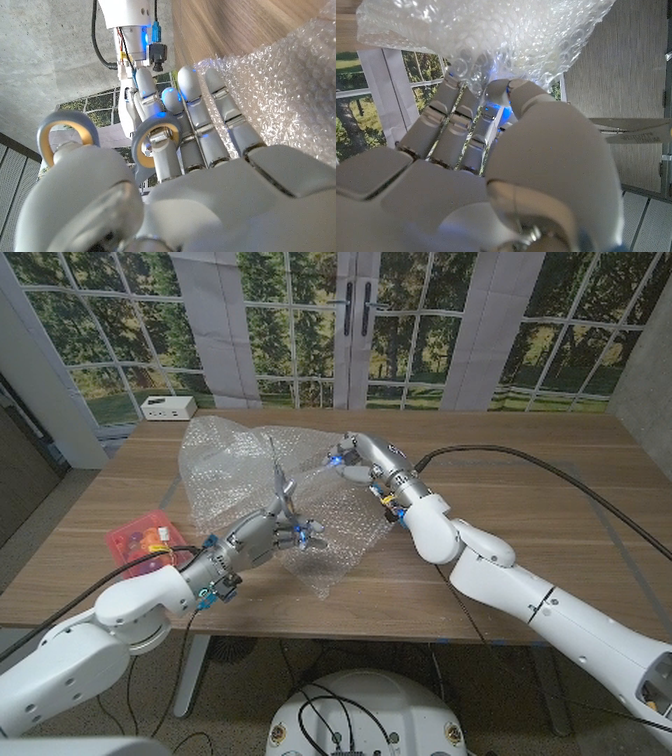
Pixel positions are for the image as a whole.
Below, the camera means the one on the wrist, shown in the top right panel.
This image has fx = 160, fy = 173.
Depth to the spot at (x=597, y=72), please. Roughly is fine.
roughly 175 centimeters
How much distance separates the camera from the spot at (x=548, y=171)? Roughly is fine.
roughly 5 centimeters
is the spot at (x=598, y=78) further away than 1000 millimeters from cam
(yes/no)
yes
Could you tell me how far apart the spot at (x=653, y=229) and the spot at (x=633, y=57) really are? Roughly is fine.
roughly 140 centimeters
